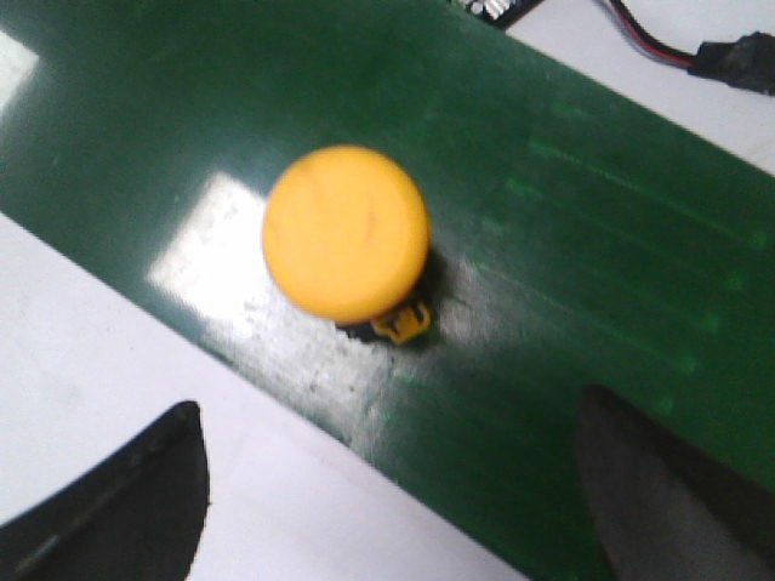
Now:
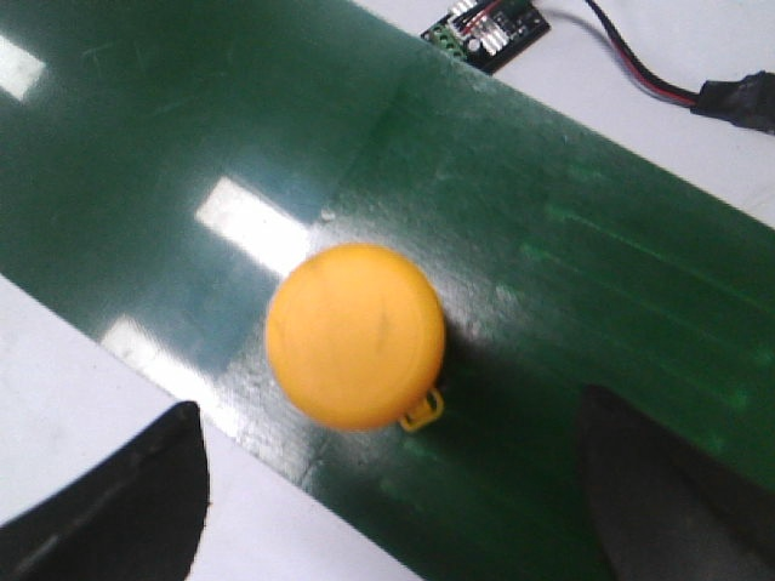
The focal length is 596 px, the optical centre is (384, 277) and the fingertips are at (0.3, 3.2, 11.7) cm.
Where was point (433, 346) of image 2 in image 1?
[416, 247]
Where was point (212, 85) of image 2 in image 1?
[206, 29]
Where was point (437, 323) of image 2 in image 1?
[421, 226]
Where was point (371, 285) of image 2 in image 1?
[360, 184]
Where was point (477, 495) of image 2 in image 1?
[463, 417]
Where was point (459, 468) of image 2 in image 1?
[445, 393]
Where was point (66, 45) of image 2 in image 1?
out of view
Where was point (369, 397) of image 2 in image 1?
[357, 288]
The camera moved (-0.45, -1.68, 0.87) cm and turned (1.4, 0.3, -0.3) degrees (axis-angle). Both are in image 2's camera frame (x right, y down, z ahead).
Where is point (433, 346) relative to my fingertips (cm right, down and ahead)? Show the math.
Same point in image 1: (416, 247)
Lens distortion: small
Without the rotation = (416, 247) rotated by (-1.4, -0.3, 0.3) degrees = (413, 262)
Shift in y = 262 − 346 = -84 px
Pixels from centre = 262 − 277 = -15 px
Depth = (focal length × move down − pixels from centre × move ahead) ÷ shift = (596 × (-1.68) − (-15) × 0.87) ÷ (-84) = (-1001.28 − (-13.05)) ÷ (-84) = -988.23 ÷ (-84) = 11.8 cm
Right of the camera = (x − centre x) × depth ÷ focal length = (433 − 384) × 11.8 ÷ 596 = 1.0 cm
Down from the camera = (y − centre y) × depth ÷ focal length = (346 − 277) × 11.8 ÷ 596 = 1.4 cm
Offset = (right, down, depth) − fingertips = (1.0, 1.4, 11.8) − (0.3, 3.2, 11.7) = (0.7, -1.8, 0.1) cm
Between the fingers? maybe
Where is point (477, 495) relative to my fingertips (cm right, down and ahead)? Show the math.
Same point in image 1: (463, 417)
Lens distortion: small
Without the rotation = (463, 417) rotated by (-1.4, -0.3, 0.3) degrees = (460, 433)
Shift in y = 433 − 495 = -62 px
Pixels from centre = 433 − 277 = 156 px
Depth = (focal length × move down − pixels from centre × move ahead) ÷ shift = (596 × (-1.68) − 156 × 0.87) ÷ (-62) = (-1001.28 − 135.72) ÷ (-62) = -1137 ÷ (-62) = 18.3 cm
Right of the camera = (x − centre x) × depth ÷ focal length = (477 − 384) × 18.3 ÷ 596 = 2.9 cm
Down from the camera = (y − centre y) × depth ÷ focal length = (495 − 277) × 18.3 ÷ 596 = 6.7 cm
Offset = (right, down, depth) − fingertips = (2.9, 6.7, 18.3) − (0.3, 3.2, 11.7) = (2.6, 3.5, 6.6) cm
Between the fingers? no
